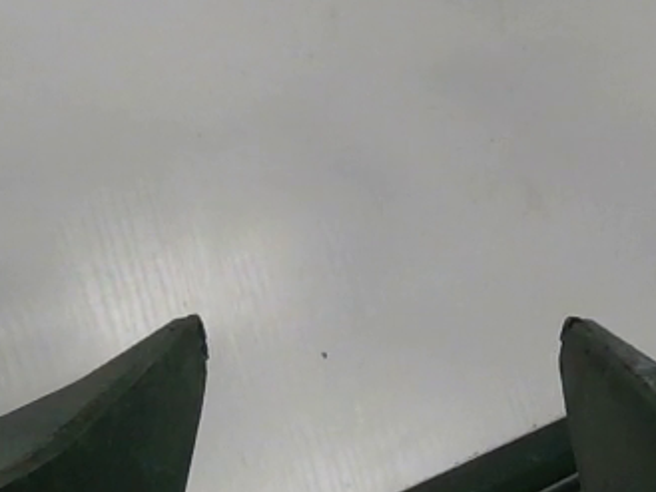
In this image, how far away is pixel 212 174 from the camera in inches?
13.64

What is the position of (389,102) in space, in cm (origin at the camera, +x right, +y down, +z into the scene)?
(3.0, -7.0, 38.0)

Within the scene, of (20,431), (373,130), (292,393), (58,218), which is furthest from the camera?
(373,130)

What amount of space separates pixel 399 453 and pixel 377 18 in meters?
0.21

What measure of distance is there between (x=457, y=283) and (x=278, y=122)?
117mm

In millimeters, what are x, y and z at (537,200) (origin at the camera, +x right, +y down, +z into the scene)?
(110, -24, 405)

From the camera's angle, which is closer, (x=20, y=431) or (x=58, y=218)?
(x=20, y=431)

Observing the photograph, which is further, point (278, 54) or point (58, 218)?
point (278, 54)

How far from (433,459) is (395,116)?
16.6cm

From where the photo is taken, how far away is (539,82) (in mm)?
412

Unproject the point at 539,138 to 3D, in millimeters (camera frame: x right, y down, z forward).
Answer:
(112, -57, 408)

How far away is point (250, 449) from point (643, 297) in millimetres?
232

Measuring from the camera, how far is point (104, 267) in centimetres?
32.8

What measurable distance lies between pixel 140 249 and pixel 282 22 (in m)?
0.12

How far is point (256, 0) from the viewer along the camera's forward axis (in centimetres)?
36.1

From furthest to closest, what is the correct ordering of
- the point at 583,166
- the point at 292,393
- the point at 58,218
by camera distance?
the point at 583,166 → the point at 292,393 → the point at 58,218

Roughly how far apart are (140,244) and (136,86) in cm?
6.7

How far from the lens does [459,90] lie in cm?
39.4

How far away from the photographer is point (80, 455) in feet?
0.31

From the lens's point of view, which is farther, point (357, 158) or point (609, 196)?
point (609, 196)

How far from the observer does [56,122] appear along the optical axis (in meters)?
0.33

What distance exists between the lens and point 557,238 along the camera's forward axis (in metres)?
0.41

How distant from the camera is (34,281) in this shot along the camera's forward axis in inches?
12.54
